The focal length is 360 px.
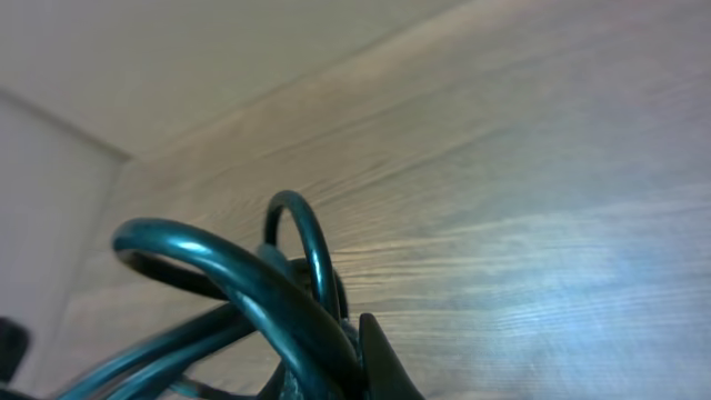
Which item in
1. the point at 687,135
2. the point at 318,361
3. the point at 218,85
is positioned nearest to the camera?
the point at 318,361

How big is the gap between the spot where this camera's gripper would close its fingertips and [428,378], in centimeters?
30.9

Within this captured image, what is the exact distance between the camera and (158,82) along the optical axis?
29.45 inches

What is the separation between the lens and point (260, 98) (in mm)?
762

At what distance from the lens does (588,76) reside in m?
0.399

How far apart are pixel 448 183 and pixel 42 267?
3.088ft

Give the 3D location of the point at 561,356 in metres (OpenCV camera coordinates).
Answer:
(0.180, 0.136, 0.308)

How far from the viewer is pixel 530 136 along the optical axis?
406 mm

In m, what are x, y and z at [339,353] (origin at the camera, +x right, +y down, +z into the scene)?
(-0.003, 0.032, 0.073)

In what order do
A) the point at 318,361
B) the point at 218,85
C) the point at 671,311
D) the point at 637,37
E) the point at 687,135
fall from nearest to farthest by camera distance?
1. the point at 318,361
2. the point at 671,311
3. the point at 687,135
4. the point at 637,37
5. the point at 218,85

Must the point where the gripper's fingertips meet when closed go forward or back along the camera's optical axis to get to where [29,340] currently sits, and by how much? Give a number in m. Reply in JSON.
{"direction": "forward", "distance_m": 0.039}

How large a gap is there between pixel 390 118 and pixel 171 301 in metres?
0.491

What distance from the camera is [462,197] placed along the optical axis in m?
0.419

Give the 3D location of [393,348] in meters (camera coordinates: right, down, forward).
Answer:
(0.045, 0.162, 0.388)

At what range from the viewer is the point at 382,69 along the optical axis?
590 mm

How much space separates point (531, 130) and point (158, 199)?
0.771 metres

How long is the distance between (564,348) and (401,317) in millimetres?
157

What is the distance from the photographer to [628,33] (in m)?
0.395

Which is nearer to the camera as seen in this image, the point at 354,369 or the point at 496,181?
the point at 354,369

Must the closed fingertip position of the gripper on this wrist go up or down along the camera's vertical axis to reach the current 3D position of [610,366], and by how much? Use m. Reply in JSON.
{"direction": "down", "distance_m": 0.101}

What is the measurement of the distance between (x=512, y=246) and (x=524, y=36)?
0.286 meters

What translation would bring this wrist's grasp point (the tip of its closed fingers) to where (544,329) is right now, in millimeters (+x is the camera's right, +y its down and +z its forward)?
(173, 83, 227)

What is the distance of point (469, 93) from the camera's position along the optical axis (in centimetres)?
47.7

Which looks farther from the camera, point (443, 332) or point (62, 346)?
point (62, 346)

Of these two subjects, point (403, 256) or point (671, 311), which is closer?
point (671, 311)

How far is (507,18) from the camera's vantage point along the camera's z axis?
496 millimetres

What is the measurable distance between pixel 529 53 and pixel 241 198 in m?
0.499
